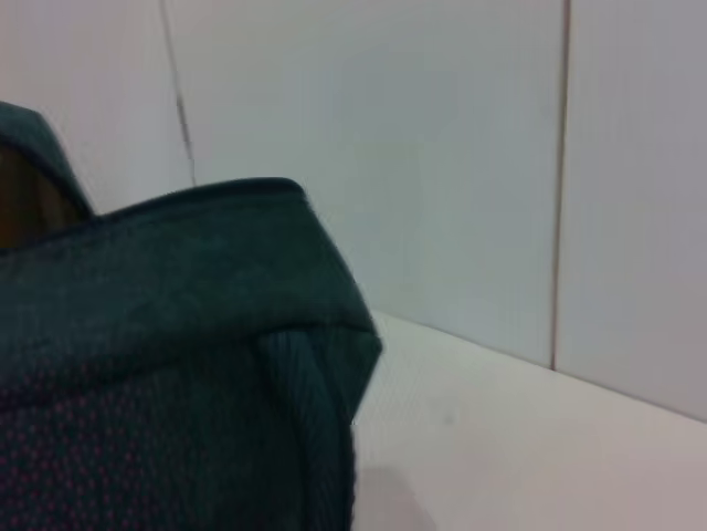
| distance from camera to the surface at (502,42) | 36 centimetres |
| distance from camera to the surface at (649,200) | 34 centimetres |
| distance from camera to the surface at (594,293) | 38 centimetres |
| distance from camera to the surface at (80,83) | 71 centimetres |
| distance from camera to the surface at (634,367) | 38 centimetres |
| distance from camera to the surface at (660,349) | 36 centimetres |
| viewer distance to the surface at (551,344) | 41 centimetres |
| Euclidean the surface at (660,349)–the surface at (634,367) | 2 centimetres |
